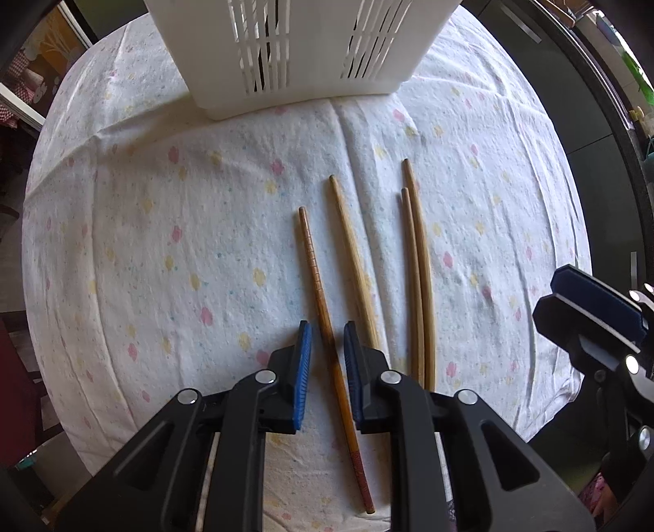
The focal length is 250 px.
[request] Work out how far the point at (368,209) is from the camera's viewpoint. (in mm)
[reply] 136
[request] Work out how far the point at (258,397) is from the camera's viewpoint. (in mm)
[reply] 68
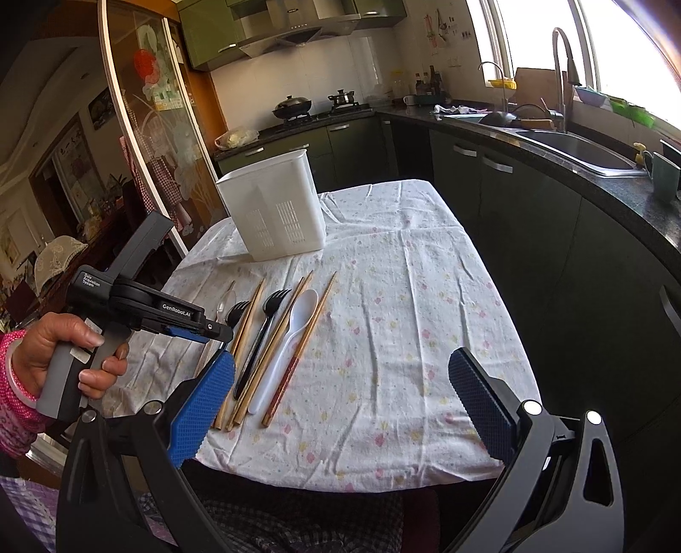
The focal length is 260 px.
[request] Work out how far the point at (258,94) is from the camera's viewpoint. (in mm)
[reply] 1863
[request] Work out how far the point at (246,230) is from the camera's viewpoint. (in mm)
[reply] 411
